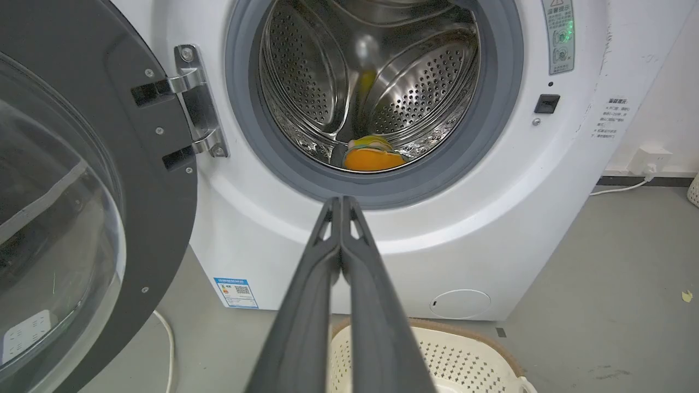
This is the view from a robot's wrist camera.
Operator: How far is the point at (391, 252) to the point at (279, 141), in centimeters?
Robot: 25.2
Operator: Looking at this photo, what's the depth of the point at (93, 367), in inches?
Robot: 11.1
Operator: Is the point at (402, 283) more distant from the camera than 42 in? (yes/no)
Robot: No.
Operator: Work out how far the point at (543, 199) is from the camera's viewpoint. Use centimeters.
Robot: 35.4
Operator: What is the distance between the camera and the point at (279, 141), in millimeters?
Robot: 405
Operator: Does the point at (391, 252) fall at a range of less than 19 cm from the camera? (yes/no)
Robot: No.
